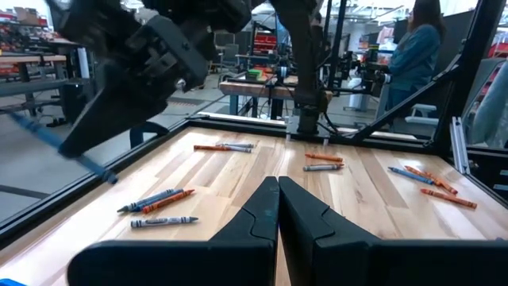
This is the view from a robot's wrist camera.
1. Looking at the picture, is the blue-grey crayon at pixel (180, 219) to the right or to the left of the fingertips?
left
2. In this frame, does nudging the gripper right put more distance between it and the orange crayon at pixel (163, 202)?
yes
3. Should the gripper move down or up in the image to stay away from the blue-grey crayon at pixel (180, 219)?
up
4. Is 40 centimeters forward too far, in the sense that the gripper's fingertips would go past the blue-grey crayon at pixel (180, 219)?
yes
